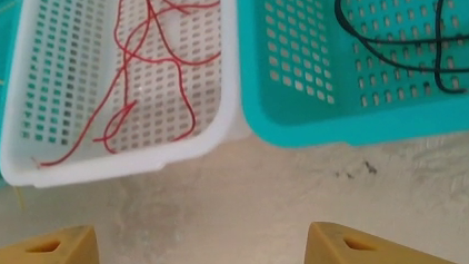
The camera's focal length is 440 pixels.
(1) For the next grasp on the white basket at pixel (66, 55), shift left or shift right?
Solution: left
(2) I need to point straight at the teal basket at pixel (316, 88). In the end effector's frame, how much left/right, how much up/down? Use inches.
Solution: right 3.3 in; down 3.0 in
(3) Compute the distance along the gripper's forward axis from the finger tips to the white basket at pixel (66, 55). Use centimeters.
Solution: 38.3 cm
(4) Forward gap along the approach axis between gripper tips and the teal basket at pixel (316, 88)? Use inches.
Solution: 8.7 in
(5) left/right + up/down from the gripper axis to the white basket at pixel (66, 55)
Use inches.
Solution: left 6.1 in; down 4.7 in
